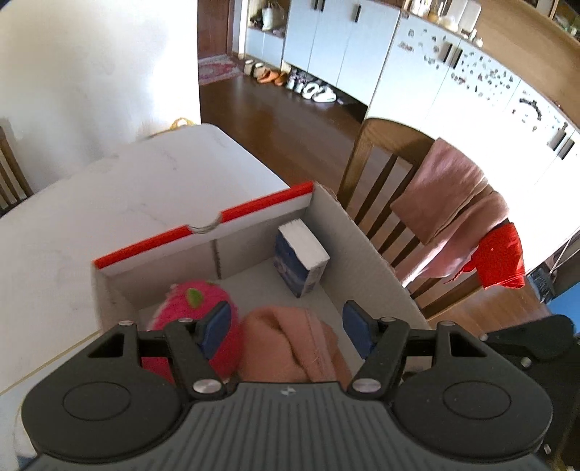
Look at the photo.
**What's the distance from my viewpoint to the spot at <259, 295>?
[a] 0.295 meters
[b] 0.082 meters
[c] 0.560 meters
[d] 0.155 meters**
a

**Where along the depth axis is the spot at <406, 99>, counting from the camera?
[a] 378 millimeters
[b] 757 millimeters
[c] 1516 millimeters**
c

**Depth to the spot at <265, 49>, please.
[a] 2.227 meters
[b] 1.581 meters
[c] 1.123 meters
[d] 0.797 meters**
a

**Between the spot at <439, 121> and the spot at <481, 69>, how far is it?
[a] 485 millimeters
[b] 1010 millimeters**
a

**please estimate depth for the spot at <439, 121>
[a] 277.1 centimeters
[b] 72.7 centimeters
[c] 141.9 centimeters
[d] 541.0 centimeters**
c

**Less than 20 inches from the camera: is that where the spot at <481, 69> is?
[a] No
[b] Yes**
a

